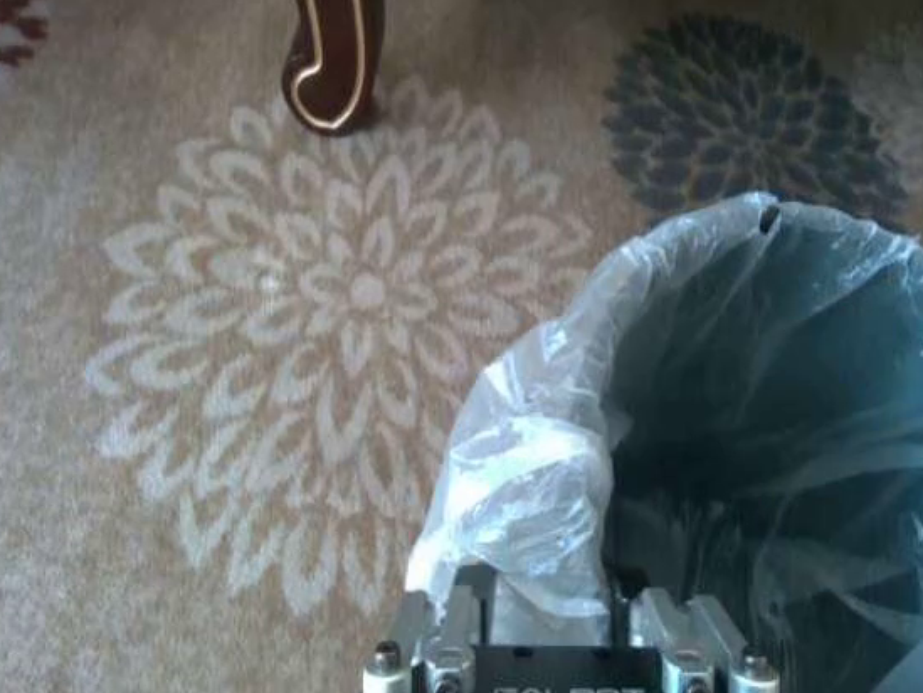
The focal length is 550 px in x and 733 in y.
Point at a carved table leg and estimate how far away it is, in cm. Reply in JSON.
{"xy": [332, 63], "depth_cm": 56.5}
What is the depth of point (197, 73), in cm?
62.2
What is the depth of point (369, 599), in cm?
44.1
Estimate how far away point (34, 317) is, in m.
0.488
